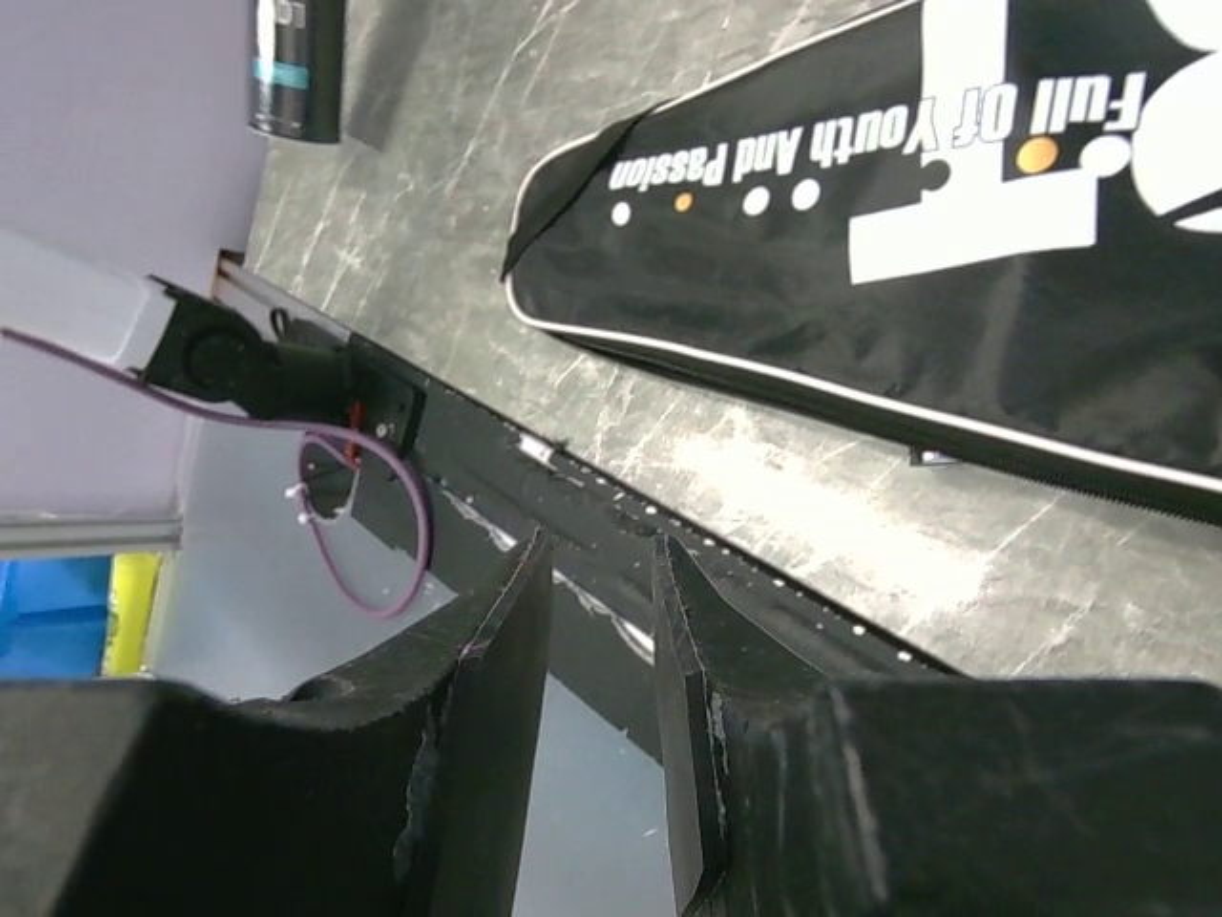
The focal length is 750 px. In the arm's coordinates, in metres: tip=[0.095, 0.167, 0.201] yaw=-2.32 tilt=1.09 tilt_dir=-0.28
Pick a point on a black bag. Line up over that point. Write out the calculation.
Black bag: pixel (930, 230)
Spot straight below the gripper: (943, 516)
Offset right in the image: about 0.010 m
Offset up in the image: about 0.104 m
Image right, in the arm's axes = (cos(yaw), sin(yaw)) = (cos(-2.32), sin(-2.32)) = (-0.681, -0.732)
Image up, in the arm's axes = (-sin(yaw), cos(yaw)) = (0.732, -0.681)
Move = offset right * image right + offset up * image up = 0.010 * (-0.681, -0.732) + 0.104 * (0.732, -0.681) = (0.069, -0.078) m
Target = tip + move = (0.095, 0.167) + (0.069, -0.078) = (0.164, 0.089) m
Distance to move = sqrt(0.069^2 + (-0.078)^2) = 0.104 m
Lined up before the move (within 0.02 m)? 0.104 >= 0.02, so no
